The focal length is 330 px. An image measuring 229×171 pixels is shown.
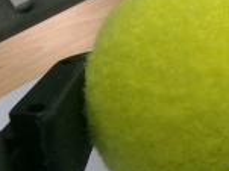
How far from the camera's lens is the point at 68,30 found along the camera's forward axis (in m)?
0.44

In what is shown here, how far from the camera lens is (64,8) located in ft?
5.25

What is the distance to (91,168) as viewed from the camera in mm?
288

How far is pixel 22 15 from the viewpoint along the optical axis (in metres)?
1.61

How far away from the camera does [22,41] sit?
44.2cm
